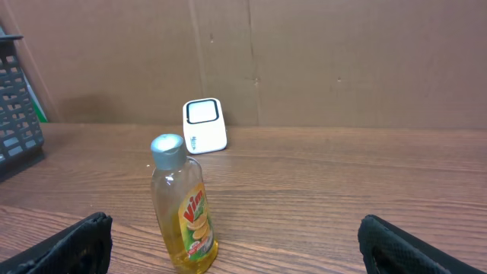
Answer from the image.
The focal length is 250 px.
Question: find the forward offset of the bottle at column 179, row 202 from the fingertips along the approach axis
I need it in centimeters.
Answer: 11.9 cm.

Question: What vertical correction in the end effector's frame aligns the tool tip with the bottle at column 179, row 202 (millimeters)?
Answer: Down by 86 mm.

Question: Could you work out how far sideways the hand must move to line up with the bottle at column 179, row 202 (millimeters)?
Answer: Left by 60 mm.

